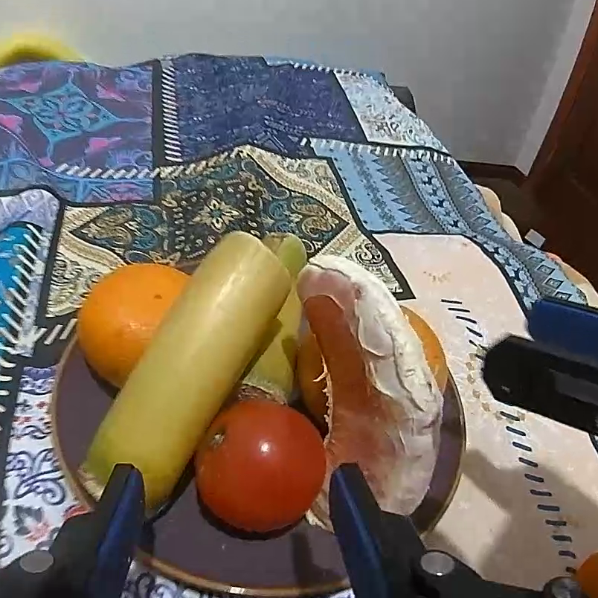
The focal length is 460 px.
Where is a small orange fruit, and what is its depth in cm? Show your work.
Pixel: (128, 303)
Endpoints: (90, 364), (152, 264)
Size in the image = √((152 - 90)² + (364 - 264)²) = 118 px
Physical size ≈ 5.4 cm
Distance from the camera = focal length · physical size / size in the image = 460 · 5.4 / 118 = 21.1 cm
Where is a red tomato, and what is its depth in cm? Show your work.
Pixel: (260, 457)
Endpoints: (227, 524), (293, 409)
Size in the image = √((293 - 227)² + (524 - 409)²) = 133 px
Physical size ≈ 4.8 cm
Distance from the camera = focal length · physical size / size in the image = 460 · 4.8 / 133 = 16.6 cm
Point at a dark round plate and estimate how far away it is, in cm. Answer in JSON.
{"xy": [297, 561], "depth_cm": 16.1}
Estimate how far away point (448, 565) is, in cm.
7.4
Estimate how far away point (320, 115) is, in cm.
42.9
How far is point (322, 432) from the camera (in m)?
0.181
